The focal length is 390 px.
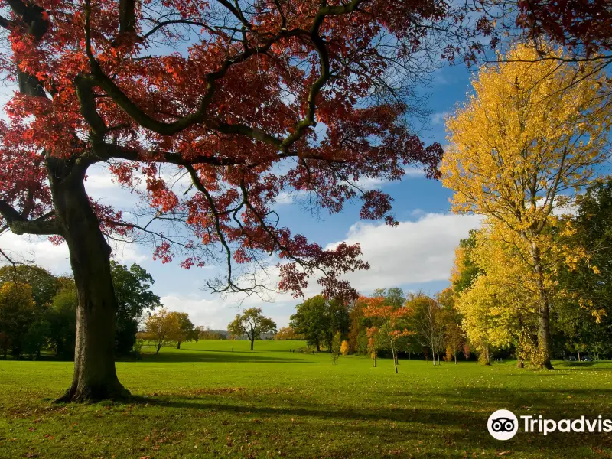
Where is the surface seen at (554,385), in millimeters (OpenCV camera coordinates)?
(7166, 4490, 10996)

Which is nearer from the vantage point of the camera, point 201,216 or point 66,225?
point 66,225

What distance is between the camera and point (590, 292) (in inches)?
826

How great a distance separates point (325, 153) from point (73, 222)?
6.22m

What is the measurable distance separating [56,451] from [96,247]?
4968 millimetres

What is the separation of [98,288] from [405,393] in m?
8.21

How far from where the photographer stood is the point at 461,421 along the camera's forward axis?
691 cm

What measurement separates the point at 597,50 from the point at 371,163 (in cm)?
606

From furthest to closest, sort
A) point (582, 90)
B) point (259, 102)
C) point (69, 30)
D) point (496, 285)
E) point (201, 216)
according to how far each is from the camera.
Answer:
point (496, 285)
point (582, 90)
point (201, 216)
point (259, 102)
point (69, 30)

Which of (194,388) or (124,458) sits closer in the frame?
(124,458)

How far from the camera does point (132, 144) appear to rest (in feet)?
34.1

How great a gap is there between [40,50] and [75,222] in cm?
392

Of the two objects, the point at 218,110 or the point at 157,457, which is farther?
the point at 218,110

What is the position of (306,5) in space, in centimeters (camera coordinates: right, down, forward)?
(1, -390, 673)

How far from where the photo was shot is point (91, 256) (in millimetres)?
9250

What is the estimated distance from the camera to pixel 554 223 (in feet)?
51.7

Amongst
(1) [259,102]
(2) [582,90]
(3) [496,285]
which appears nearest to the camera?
(1) [259,102]

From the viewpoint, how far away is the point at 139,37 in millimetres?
7066

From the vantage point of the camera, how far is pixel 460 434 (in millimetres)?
6042

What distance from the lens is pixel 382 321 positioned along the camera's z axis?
35749 mm

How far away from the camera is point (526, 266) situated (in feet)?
57.8

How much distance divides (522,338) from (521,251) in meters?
6.45

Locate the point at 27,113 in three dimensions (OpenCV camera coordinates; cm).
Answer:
(-547, -228, 773)
